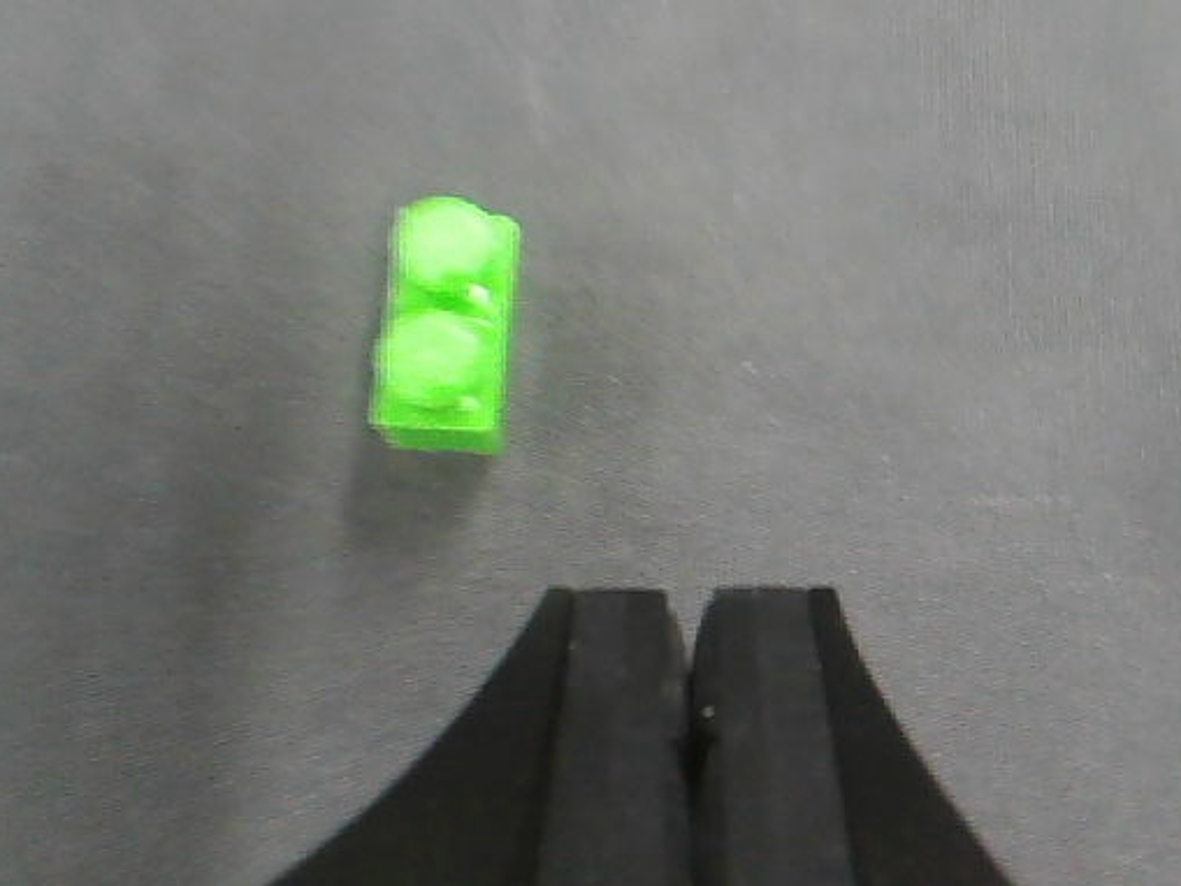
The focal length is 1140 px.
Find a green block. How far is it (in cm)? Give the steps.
Position in the image: (451, 291)
Opposite edges: (434, 448), (455, 199)
Span in the image = √((455 − 434)² + (448 − 199)²) = 250 px
Physical span ≈ 6.7 cm
Distance = focal length × physical span / span in the image = 1140 × 6.7 / 250 = 30.6 cm
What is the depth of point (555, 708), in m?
0.09
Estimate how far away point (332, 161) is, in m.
0.35
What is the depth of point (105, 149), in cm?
34.8
